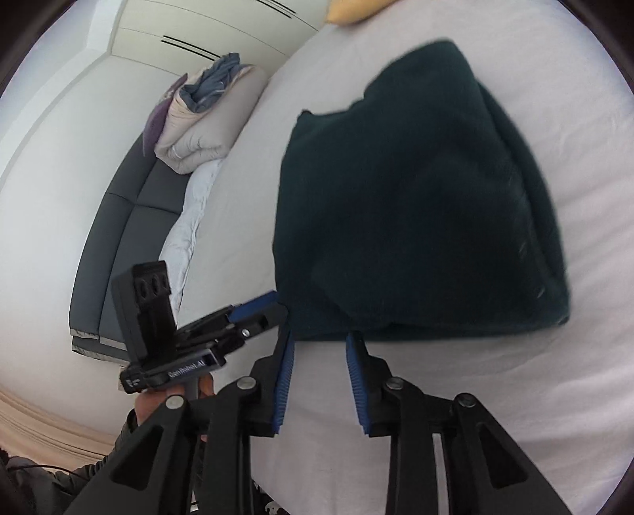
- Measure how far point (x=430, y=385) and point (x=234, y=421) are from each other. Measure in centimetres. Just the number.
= 13.0
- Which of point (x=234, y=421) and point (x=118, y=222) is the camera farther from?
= point (x=118, y=222)
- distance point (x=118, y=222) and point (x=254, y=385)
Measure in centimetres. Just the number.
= 164.9
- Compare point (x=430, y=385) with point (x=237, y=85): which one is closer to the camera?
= point (x=430, y=385)
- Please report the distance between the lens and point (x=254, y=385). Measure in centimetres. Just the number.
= 8.0
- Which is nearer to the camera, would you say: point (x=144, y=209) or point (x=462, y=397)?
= point (x=462, y=397)
